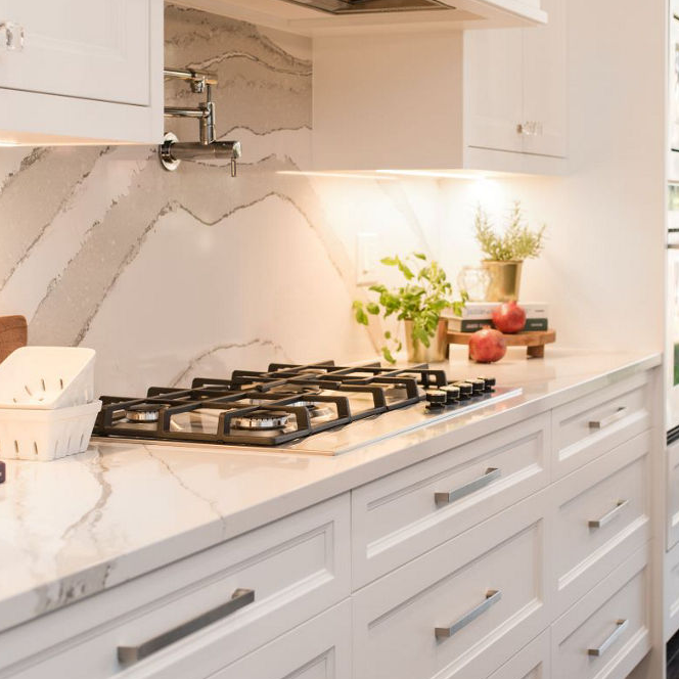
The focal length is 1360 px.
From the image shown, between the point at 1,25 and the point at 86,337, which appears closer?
the point at 1,25

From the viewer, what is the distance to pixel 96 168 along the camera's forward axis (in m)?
2.39

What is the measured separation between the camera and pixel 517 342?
134 inches

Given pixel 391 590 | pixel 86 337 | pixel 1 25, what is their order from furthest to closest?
pixel 86 337
pixel 391 590
pixel 1 25

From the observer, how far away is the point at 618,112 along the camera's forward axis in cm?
359

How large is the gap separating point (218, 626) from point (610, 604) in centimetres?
184

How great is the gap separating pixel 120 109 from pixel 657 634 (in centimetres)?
228

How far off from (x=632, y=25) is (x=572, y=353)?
0.87m

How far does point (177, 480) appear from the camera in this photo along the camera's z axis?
174 centimetres

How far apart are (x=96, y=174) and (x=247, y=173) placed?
539 millimetres

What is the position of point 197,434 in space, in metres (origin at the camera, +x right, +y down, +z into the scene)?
(-0.21, 0.14, 2.05)

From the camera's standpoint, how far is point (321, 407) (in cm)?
233

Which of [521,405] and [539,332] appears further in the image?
[539,332]

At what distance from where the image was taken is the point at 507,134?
329 centimetres

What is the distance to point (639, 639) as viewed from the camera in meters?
3.43

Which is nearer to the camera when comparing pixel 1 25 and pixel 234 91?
pixel 1 25

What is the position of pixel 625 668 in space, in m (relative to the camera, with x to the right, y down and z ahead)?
(0.70, 0.81, 3.29)

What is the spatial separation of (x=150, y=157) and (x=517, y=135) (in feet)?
3.76

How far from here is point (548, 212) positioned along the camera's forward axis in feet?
12.1

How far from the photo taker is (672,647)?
154 inches

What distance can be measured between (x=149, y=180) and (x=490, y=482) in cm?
84

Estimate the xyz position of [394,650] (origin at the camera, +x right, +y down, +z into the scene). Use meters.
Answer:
(0.08, 0.47, 2.01)

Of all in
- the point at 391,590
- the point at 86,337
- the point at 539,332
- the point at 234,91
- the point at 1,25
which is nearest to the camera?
the point at 1,25
